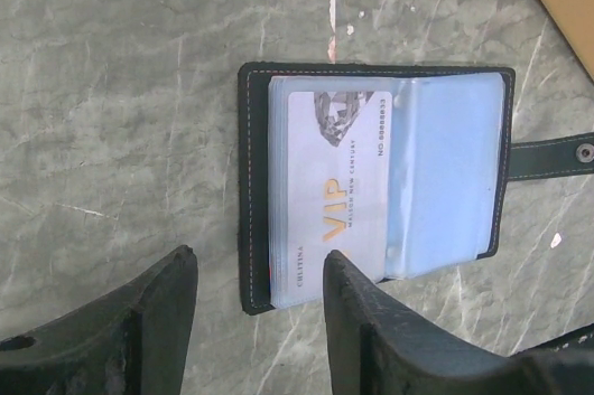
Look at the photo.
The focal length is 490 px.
Suppose you drive the end effector forward by 26 cm. Would you still come up short of the black card holder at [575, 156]? Answer: No
Does the end effector need a leftward or rightward shift to align with the black card holder? Answer: right
